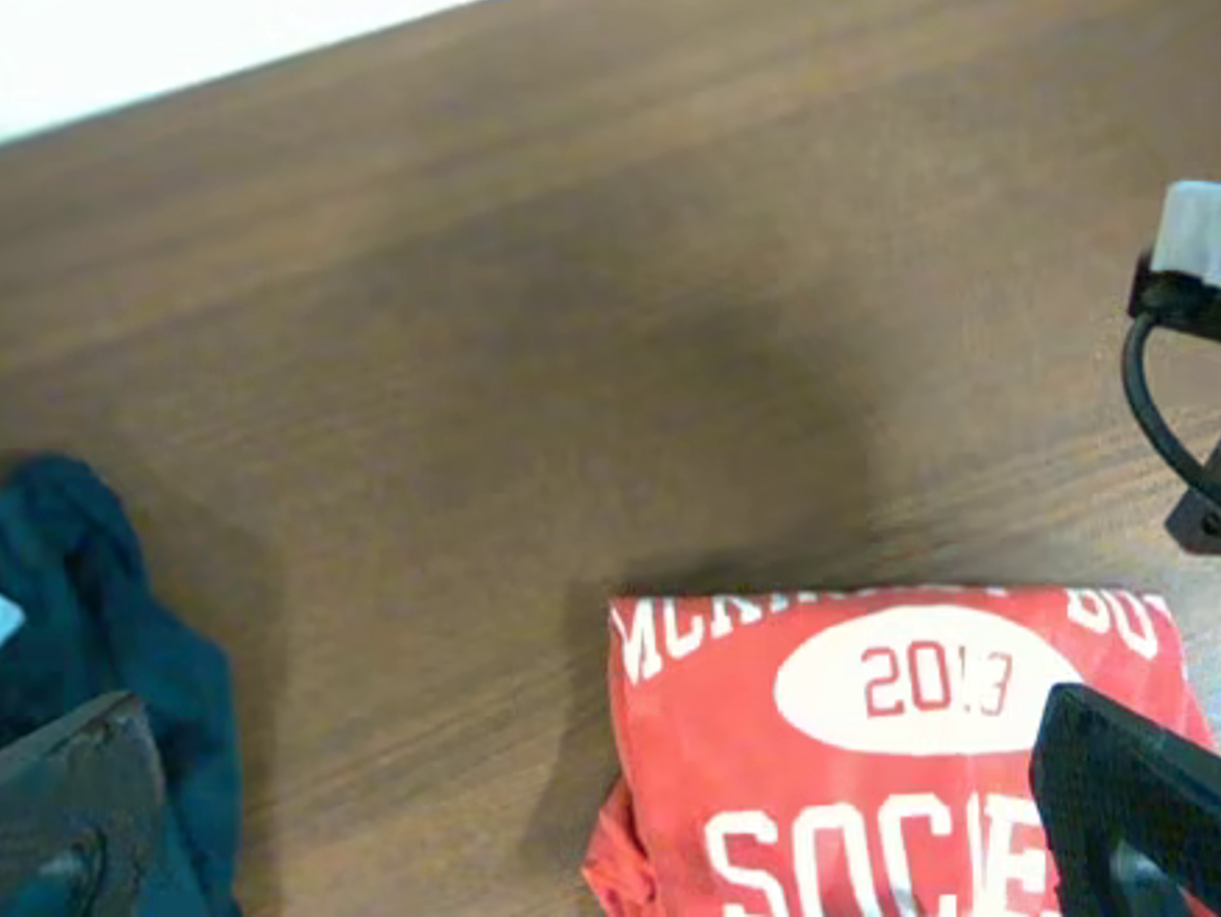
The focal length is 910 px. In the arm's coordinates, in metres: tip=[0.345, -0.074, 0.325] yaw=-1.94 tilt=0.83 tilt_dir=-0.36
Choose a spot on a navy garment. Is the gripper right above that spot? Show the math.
Navy garment: pixel (45, 550)
Going straight down, the gripper lands at: (602, 761)
Error right in the picture ≈ -0.248 m
Error up in the picture ≈ 0.083 m
Picture right, in the arm's axes = (cos(yaw), sin(yaw)) = (cos(-1.94), sin(-1.94)) = (-0.361, -0.933)
Picture up, in the arm's axes = (-sin(yaw), cos(yaw)) = (0.933, -0.361)
Move = error right * picture right + error up * picture up = -0.248 * (-0.361, -0.933) + 0.083 * (0.933, -0.361) = (0.167, 0.201) m
Goal = tip + move = (0.345, -0.074) + (0.167, 0.201) = (0.512, 0.127) m
Distance to move = sqrt(0.167^2 + 0.201^2) = 0.261 m
Lined up (within 0.02 m)? 0.261 >= 0.02, so no
